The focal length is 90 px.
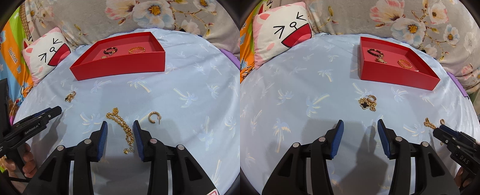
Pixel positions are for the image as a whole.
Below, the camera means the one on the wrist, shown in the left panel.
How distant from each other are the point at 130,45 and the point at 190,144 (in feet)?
1.251

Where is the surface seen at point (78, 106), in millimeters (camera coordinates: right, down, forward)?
(-89, 12, 182)

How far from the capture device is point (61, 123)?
0.162 meters

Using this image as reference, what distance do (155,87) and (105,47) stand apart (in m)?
0.338

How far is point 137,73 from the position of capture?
204 millimetres

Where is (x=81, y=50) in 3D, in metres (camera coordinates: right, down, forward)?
(-0.231, -0.300, 0.456)

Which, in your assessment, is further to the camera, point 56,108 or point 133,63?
point 133,63

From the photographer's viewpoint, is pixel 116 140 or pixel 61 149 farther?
pixel 116 140

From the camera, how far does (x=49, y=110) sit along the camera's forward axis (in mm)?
135

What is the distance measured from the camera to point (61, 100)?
21.5cm

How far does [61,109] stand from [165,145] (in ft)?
0.629

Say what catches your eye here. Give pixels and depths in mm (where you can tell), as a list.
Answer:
- gold hoop earring [153,118]
- colourful cartoon sheet [13,60]
- gold bead chain [122,127]
- cat-face pillow [48,58]: 405 mm
- red box [120,68]: 202 mm
- dark bead bracelet [110,50]

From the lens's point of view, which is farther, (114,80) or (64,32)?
(64,32)

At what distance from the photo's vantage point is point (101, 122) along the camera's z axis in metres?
0.144

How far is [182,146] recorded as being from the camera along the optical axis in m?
0.064

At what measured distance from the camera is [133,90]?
6.81 inches

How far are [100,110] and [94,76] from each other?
113mm

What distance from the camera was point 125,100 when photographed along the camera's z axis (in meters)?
0.163
